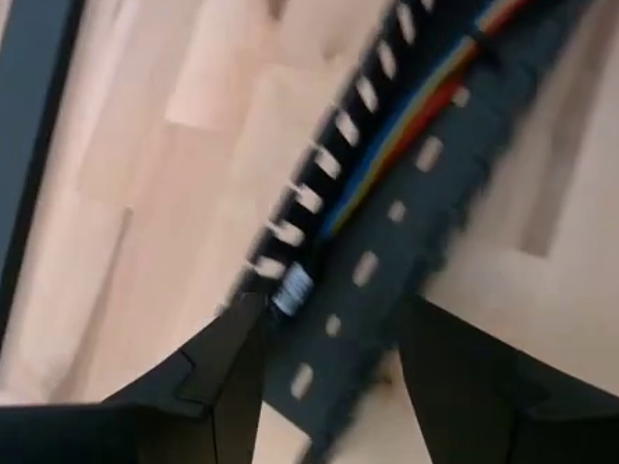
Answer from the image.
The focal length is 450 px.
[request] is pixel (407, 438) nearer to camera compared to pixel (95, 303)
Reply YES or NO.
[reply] YES
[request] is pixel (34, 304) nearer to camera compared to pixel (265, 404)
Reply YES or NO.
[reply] NO
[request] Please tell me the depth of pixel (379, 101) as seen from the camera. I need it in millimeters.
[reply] 170 mm
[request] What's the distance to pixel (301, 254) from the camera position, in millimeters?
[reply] 172 mm
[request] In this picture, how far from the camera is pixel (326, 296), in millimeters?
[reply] 171 mm
